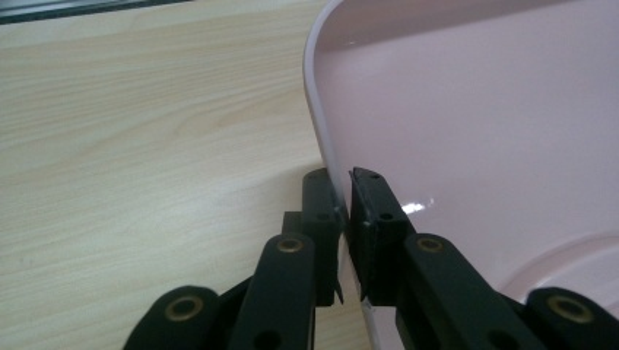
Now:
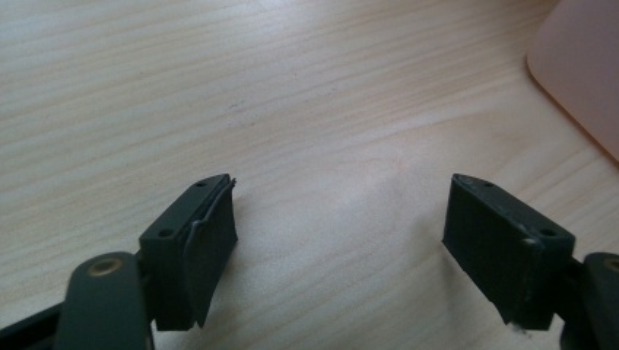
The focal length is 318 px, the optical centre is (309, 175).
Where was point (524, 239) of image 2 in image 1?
on the gripper
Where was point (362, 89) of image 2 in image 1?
out of view
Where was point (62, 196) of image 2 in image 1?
out of view
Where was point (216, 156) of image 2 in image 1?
out of view
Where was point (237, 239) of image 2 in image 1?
out of view
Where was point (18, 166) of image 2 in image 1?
out of view
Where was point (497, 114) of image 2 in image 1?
out of view
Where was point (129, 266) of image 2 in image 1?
on the gripper
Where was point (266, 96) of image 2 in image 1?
out of view
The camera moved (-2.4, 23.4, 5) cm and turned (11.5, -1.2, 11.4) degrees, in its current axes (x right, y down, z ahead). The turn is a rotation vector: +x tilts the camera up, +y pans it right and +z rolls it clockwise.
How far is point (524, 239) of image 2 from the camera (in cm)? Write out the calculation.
Same point in image 1: it moves with the camera, so can't triangulate
Estimated depth ≈ 6.5 cm
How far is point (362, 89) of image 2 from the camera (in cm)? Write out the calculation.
Same point in image 1: out of view, so can't triangulate
Estimated depth ≈ 13.4 cm
